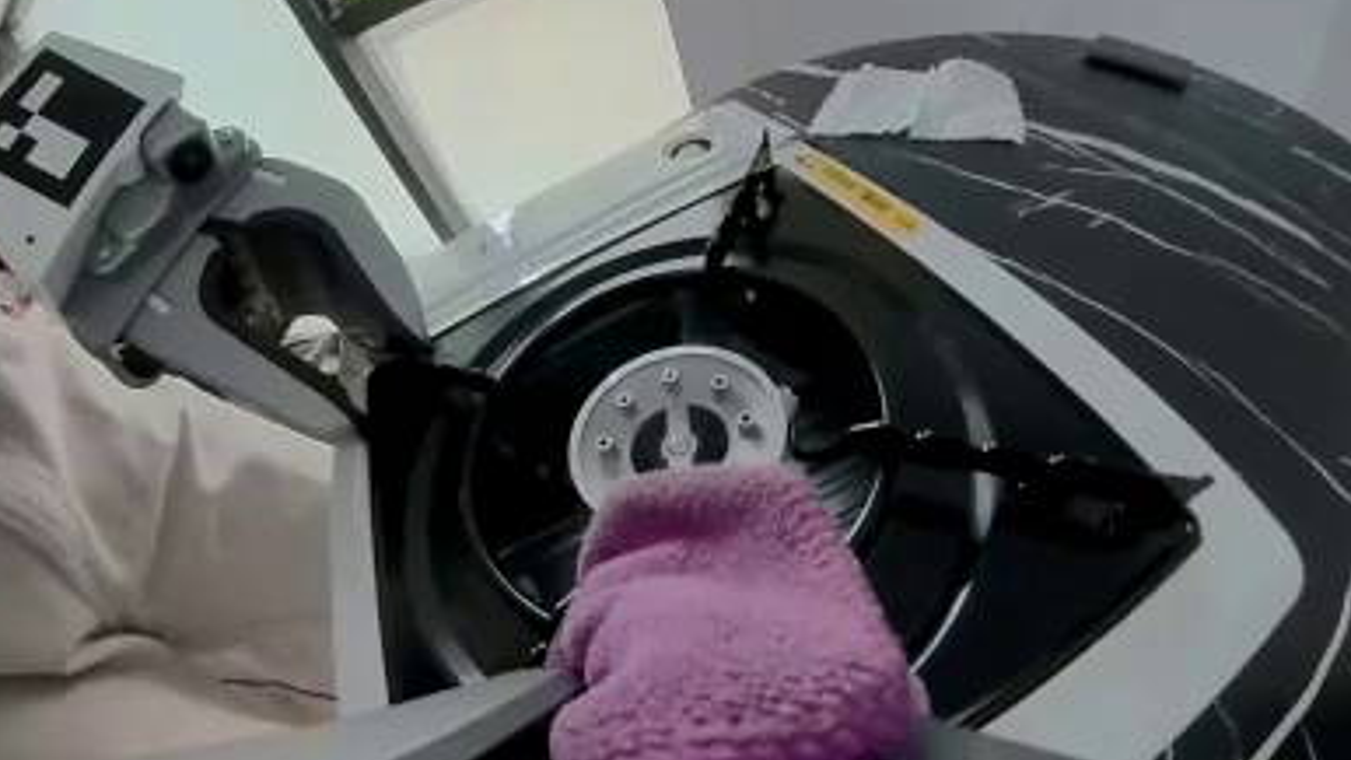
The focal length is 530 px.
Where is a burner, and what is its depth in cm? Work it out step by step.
Position in the image: (680, 436)
Opposite edges: (569, 443), (779, 391)
Apparent span = √((779 − 569)² + (443 − 391)²) = 216 px
Real span ≈ 6.8 cm
Distance from the camera = focal length × real span / apparent span = 530 × 6.8 / 216 = 16.7 cm
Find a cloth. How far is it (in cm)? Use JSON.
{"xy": [712, 628], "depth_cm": 7.7}
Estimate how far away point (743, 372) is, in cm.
16.6
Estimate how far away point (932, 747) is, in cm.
6.5
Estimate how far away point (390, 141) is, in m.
1.336
